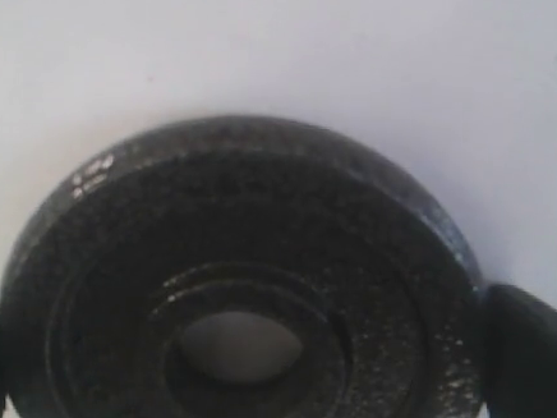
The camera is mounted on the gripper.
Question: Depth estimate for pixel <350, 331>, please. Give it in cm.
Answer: 10.6 cm

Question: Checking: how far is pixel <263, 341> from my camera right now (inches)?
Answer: 4.7 in

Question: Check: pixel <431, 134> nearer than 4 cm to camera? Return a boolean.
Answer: False

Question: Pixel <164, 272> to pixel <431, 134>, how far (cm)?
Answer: 5.1 cm

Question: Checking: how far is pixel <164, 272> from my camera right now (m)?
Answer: 0.101 m

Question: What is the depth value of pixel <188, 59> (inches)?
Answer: 4.2 in

